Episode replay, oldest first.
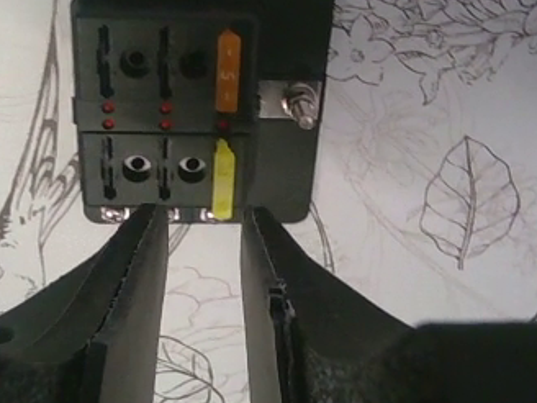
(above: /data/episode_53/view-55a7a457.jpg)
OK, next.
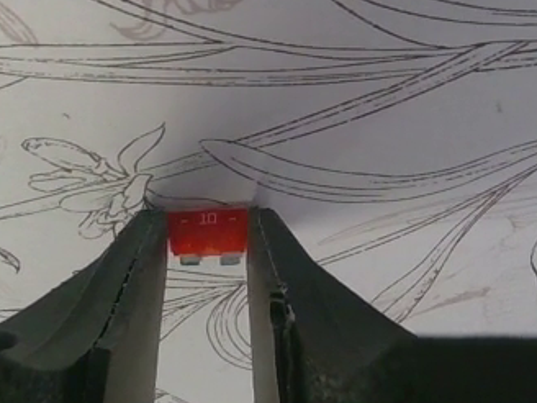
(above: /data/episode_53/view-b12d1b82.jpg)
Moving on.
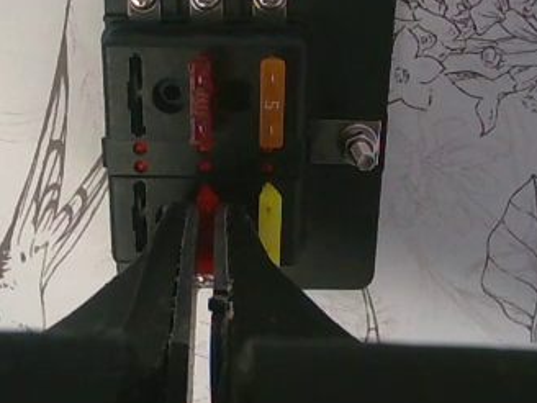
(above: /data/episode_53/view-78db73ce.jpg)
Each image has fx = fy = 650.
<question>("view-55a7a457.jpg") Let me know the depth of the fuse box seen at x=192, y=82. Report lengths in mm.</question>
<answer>163</answer>
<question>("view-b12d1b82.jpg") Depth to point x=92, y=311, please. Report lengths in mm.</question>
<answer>84</answer>
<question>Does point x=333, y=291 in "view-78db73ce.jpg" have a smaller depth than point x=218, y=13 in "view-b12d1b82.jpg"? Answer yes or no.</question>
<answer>No.</answer>
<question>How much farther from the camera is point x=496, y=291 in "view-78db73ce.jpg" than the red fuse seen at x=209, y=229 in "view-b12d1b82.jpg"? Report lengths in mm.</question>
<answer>39</answer>
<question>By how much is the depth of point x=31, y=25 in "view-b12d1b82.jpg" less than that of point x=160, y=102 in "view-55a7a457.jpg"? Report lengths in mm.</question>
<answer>54</answer>
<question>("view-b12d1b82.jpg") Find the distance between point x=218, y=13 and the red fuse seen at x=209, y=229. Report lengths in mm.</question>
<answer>56</answer>
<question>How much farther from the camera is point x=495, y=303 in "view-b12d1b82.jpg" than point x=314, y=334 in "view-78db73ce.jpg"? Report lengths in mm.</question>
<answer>106</answer>
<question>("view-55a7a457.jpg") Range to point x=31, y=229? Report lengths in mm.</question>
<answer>202</answer>
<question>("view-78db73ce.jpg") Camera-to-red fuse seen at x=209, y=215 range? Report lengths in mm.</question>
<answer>134</answer>
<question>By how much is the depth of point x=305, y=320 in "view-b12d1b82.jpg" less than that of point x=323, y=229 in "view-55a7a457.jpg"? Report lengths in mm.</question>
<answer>132</answer>
